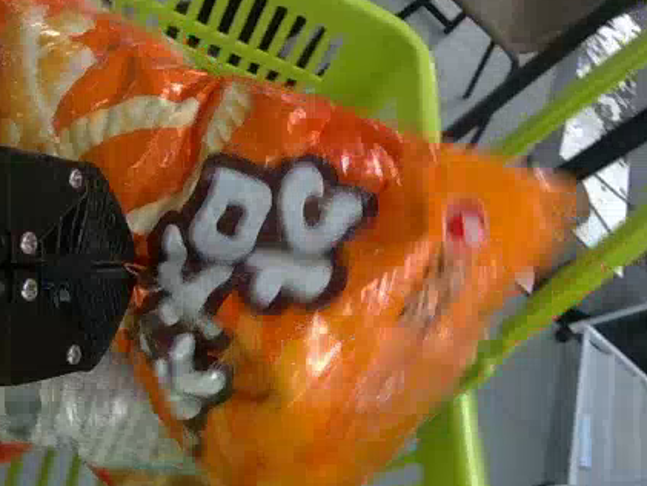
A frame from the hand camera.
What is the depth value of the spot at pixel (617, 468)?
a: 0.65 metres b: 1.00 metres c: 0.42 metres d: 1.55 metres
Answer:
d
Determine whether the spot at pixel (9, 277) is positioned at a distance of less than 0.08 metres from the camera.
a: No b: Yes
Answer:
a
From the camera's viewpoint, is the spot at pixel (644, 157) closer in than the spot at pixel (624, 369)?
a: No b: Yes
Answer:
a
